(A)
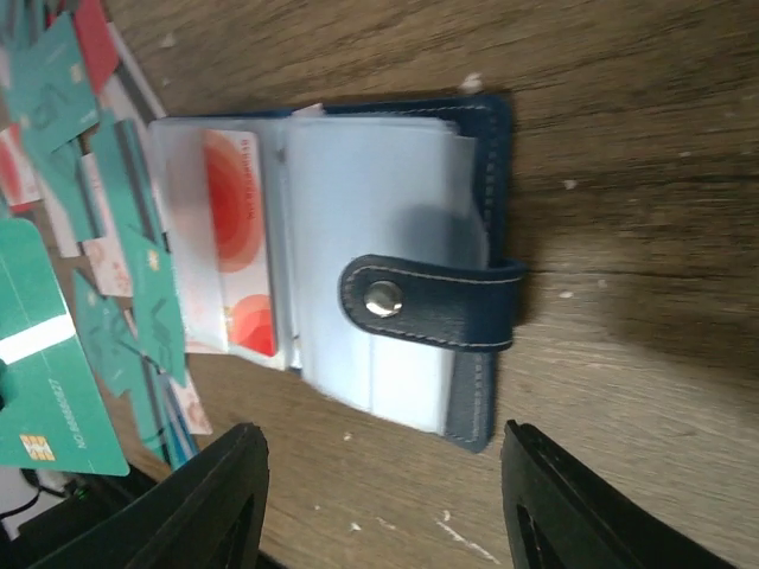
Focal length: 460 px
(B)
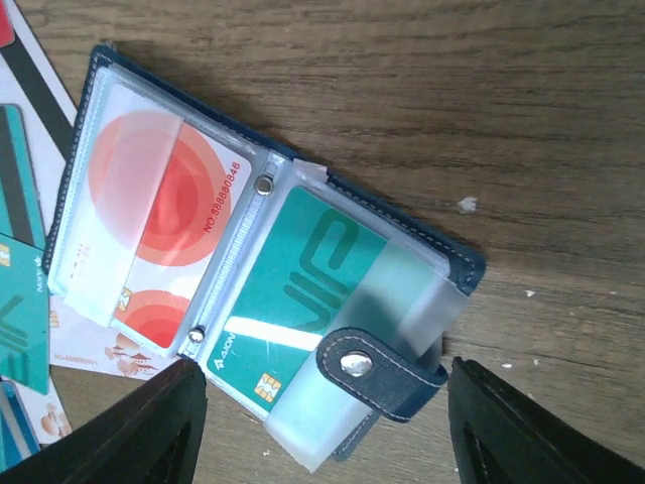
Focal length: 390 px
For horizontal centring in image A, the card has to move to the right.
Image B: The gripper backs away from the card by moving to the right.
